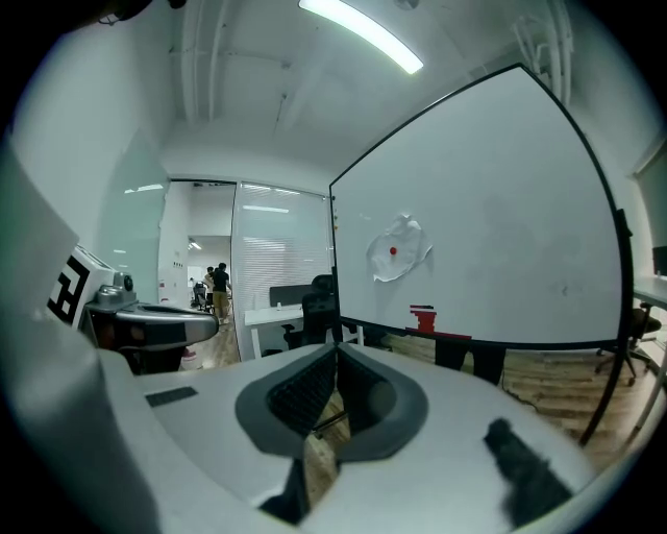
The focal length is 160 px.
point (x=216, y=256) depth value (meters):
3.09
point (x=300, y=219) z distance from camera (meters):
2.19
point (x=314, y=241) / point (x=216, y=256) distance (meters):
2.56
